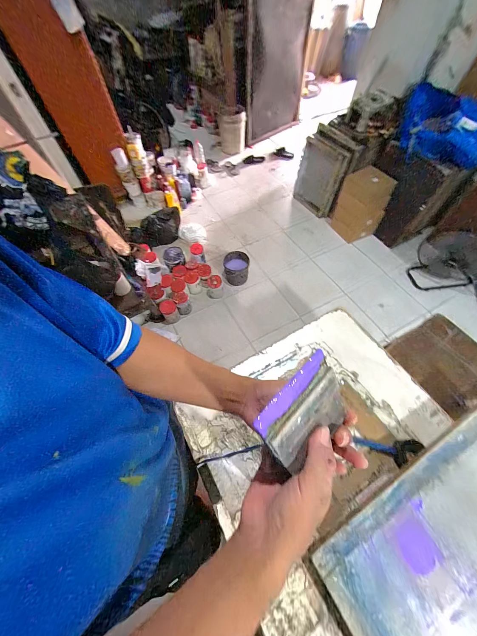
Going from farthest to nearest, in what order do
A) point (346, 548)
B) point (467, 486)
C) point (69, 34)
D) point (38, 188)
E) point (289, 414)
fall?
point (69, 34)
point (38, 188)
point (467, 486)
point (346, 548)
point (289, 414)

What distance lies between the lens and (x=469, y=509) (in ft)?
1.627

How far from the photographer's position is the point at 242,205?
2.346 meters

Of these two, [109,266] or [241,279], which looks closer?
[109,266]

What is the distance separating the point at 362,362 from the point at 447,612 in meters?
0.482

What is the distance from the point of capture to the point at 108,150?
74.36 inches

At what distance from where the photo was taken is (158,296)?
161.9 cm

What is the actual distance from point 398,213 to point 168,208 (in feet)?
6.511

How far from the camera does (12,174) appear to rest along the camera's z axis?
3.217 feet

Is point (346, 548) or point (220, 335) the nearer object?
point (346, 548)

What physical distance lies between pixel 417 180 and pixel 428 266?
2.194 ft

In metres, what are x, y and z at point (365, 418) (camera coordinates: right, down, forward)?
(0.325, 0.257, 0.605)

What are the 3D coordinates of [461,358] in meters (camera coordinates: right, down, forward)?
(0.670, 0.121, 0.710)

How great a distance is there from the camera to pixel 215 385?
0.349 metres

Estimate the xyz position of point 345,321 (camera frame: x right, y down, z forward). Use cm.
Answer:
(33.8, 1.1, 74.8)

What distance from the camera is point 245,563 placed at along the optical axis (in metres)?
0.219

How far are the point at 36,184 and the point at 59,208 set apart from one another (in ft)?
0.372

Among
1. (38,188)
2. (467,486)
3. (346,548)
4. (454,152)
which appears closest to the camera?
(346,548)

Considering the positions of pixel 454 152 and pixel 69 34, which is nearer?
pixel 69 34

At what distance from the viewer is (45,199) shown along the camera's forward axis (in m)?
1.026

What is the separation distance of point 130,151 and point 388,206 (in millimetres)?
2221

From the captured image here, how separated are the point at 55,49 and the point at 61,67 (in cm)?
8.3

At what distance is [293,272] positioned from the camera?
6.304 ft
